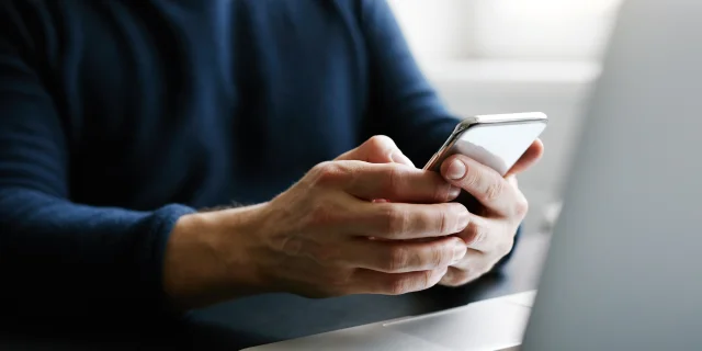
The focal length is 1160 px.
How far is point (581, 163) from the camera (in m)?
0.532
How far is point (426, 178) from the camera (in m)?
0.757
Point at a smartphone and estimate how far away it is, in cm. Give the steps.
Pixel: (491, 139)
Edge pixels: (425, 166), (547, 122)
Apparent size = √((547 - 425)² + (166 - 122)²) = 130 px
Actual size ≈ 8.5 cm
Depth = focal length · actual size / apparent size = 1160 · 8.5 / 130 = 75.8 cm
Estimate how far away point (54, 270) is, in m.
0.831
